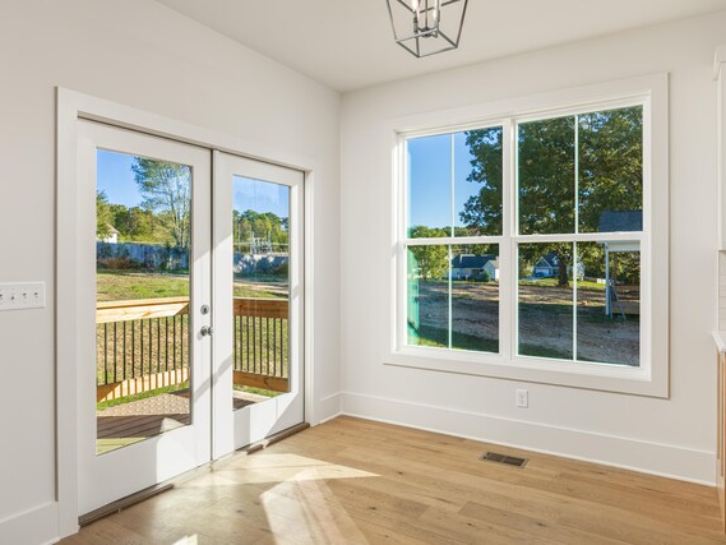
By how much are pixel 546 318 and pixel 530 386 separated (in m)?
0.50

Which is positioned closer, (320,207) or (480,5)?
(480,5)

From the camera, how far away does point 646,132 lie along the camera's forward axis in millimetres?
3229

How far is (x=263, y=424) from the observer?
369 cm

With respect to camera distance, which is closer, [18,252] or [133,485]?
[18,252]

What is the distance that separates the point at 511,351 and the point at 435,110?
6.42 ft

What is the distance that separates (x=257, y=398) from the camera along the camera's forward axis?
367cm

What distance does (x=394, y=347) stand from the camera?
4.20m

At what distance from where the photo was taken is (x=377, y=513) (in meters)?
2.67

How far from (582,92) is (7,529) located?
4.02 m

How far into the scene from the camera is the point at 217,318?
10.9ft

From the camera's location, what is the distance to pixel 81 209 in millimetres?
2586

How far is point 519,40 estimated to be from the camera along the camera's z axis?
3365 mm

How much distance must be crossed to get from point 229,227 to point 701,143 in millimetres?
3021

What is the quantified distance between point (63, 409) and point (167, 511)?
777mm

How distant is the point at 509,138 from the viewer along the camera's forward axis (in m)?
3.71

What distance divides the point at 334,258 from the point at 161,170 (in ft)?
5.69

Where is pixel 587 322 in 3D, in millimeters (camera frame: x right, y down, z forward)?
(1572, 348, 3504)

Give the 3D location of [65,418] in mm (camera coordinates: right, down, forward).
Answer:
(-1446, 708, 2445)

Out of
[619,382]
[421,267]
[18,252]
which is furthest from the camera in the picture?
[421,267]

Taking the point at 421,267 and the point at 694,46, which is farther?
the point at 421,267

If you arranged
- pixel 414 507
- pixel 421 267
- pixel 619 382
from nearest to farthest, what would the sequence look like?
pixel 414 507 → pixel 619 382 → pixel 421 267

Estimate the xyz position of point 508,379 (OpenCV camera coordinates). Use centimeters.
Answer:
(107, 79, 367)
